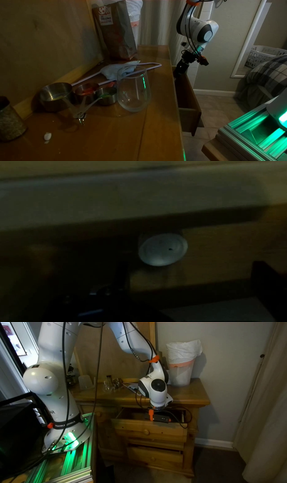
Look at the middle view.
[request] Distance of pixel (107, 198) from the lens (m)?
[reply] I'd estimate 0.10 m.
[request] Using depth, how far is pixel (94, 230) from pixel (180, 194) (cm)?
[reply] The distance is about 4 cm.
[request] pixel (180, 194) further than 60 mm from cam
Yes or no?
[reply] Yes
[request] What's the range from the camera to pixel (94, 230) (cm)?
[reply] 10 cm from the camera.
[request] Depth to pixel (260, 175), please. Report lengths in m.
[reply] It's 0.11 m away.
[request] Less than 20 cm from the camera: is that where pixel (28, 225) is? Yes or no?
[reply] Yes
